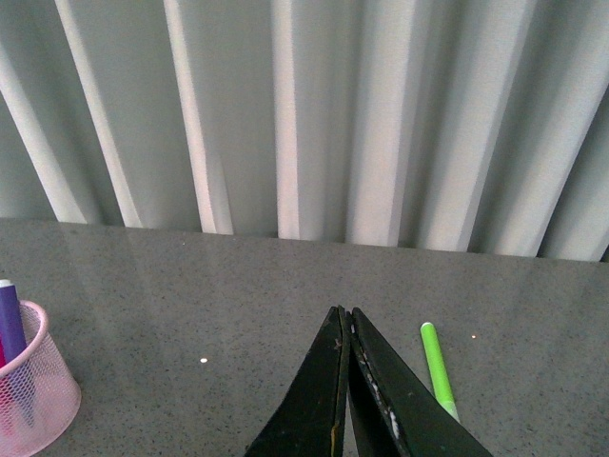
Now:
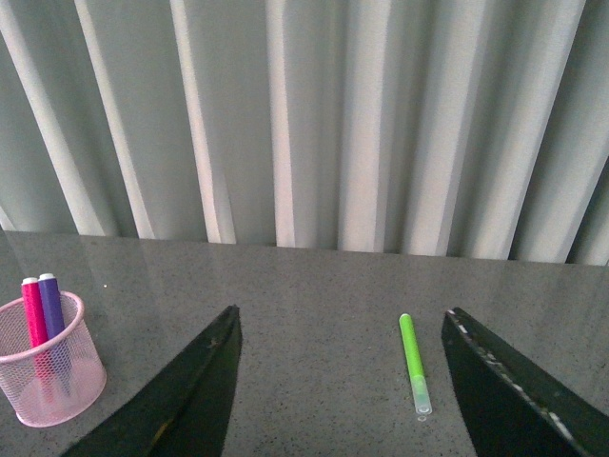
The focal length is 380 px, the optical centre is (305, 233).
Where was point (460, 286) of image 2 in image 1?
[485, 288]
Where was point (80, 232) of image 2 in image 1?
[59, 219]
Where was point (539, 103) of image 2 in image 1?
[592, 78]
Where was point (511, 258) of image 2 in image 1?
[540, 255]
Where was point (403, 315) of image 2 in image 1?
[426, 324]
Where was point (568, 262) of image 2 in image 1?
[603, 260]
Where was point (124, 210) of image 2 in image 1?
[108, 196]
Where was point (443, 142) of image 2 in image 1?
[474, 124]
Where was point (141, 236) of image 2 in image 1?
[127, 224]
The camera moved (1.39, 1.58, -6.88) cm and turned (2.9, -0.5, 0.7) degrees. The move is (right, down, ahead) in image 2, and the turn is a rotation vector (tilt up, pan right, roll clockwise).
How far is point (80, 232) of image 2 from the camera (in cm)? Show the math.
In image 1: (59, 219)
Lens distortion: small
With the camera's turn undone = (59, 219) rotated by (-2.9, 0.5, -0.7) degrees = (64, 241)
Disparity in x = 64 - 80 = -16 px
Pixels from centre = 64 - 305 = -241 px
Depth = (focal length · move right - pixels from centre · move ahead) / disparity = (380 · 1.39 - (-241) · (-6.88)) / (-16) = (528.2 - 1658.08) / (-16) = -1129.88 / (-16) = 70.6 cm
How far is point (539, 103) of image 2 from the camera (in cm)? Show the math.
In image 1: (592, 78)
Lens distortion: small
With the camera's turn undone = (592, 78) rotated by (-2.9, 0.5, -0.7) degrees = (590, 96)
Disparity in x = 590 - 539 = 51 px
Pixels from centre = 590 - 305 = 285 px
Depth = (focal length · move right - pixels from centre · move ahead) / disparity = (380 · 1.39 - 285 · (-6.88)) / 51 = (528.2 - (-1960.8)) / 51 = 2489 / 51 = 48.8 cm
